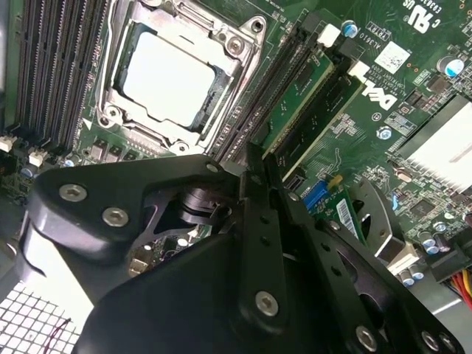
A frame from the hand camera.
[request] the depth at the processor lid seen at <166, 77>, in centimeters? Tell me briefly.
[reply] The depth of the processor lid seen at <166, 77> is 15.8 cm.
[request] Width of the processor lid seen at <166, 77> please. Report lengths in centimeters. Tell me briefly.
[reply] The real-world width of the processor lid seen at <166, 77> is close to 4.4 cm.
